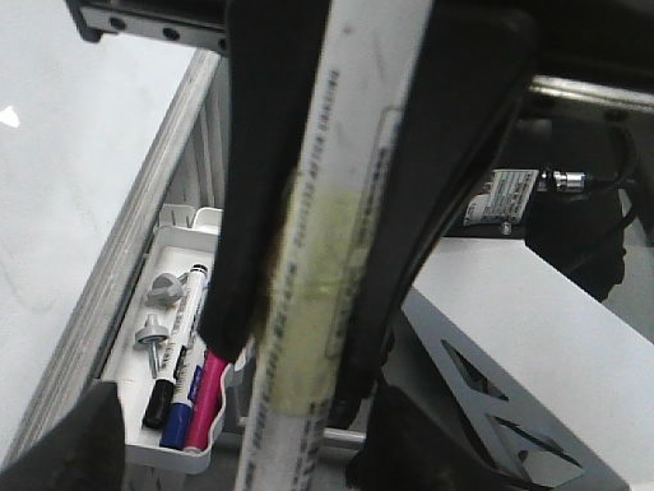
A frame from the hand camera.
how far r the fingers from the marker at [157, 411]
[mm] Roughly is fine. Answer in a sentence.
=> The distance separating the marker at [157, 411] from the fingertips is 339 millimeters.
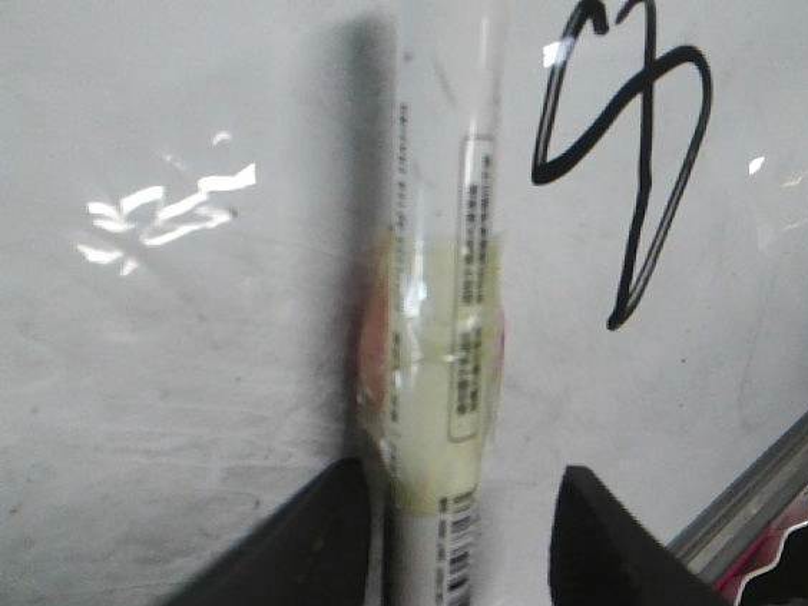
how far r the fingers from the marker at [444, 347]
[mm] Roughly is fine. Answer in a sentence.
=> The distance separating the marker at [444, 347] from the fingertips is 31 millimeters.
